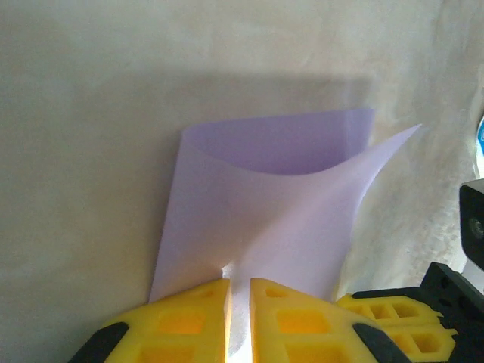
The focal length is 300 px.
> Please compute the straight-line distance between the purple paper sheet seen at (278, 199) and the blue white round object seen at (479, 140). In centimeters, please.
Approximately 27.9 cm
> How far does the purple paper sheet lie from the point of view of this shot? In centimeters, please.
Approximately 9.7 cm
